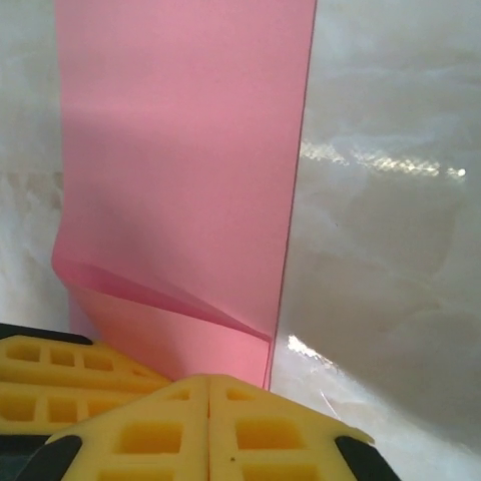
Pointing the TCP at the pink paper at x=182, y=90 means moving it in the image up.
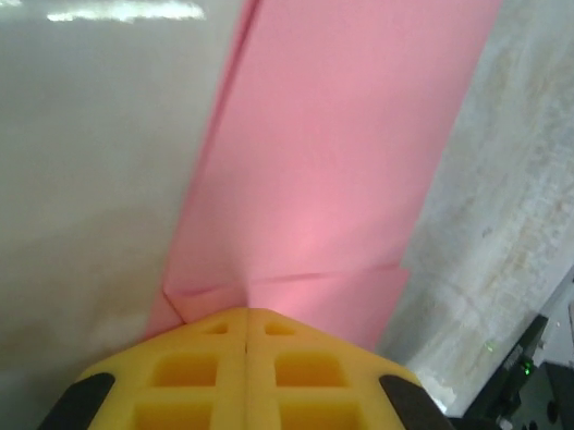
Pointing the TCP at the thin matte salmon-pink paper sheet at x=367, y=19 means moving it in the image up.
